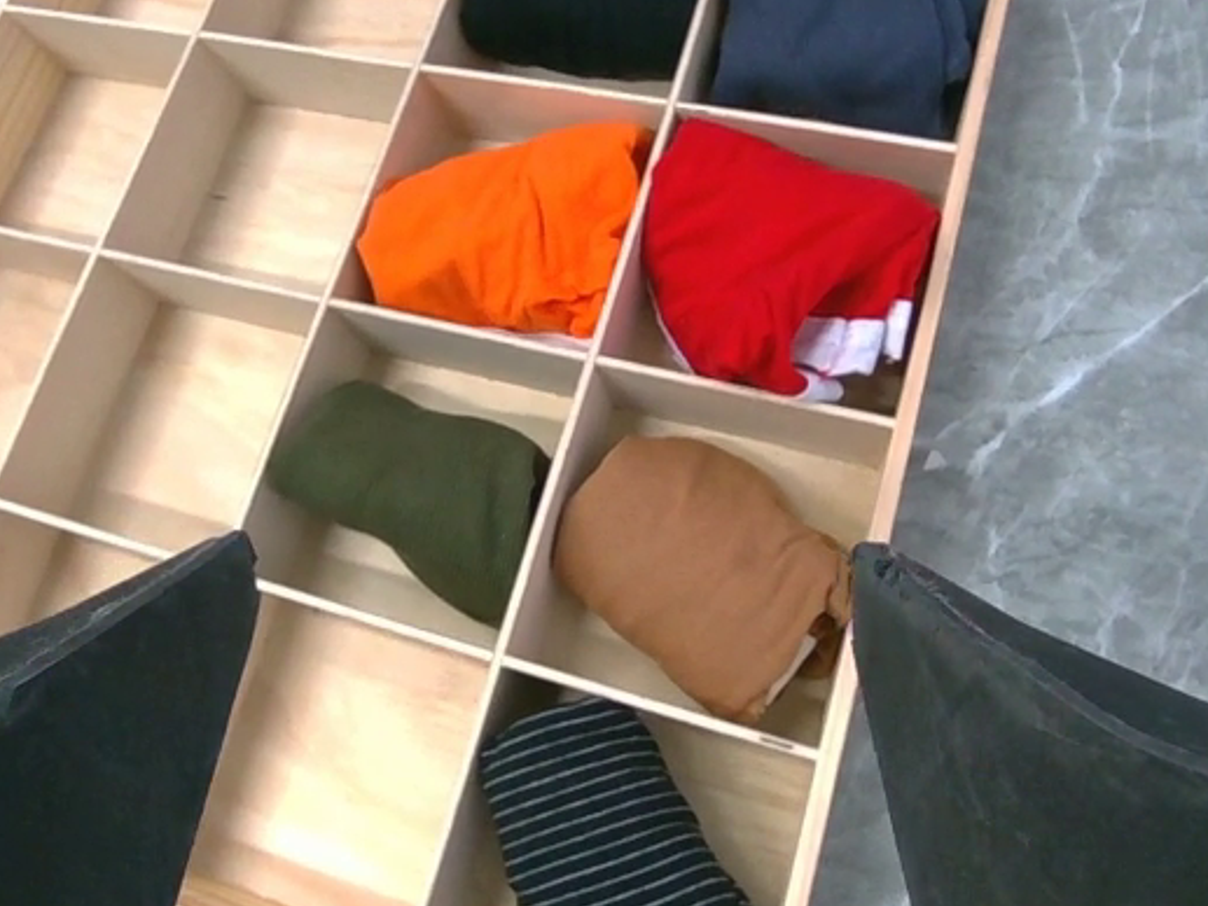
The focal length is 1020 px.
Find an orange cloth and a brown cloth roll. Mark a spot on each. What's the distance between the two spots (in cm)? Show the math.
Orange cloth: at (494, 230), depth ~ 38.7 cm
Brown cloth roll: at (692, 559), depth ~ 33.9 cm
Gap in the image plane ~ 13.9 cm
Depth gap = 38.7 - 33.9 = 4.8 cm
Straight-line distance = sqrt(gap in the image plane**2 + depth gap**2) = sqrt(13.9**2 + 4.8**2) = 14.7 cm
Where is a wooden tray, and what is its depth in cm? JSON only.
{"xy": [108, 307], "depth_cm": 43.0}
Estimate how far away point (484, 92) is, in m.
0.421
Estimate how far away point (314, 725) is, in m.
0.390
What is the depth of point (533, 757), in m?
0.319
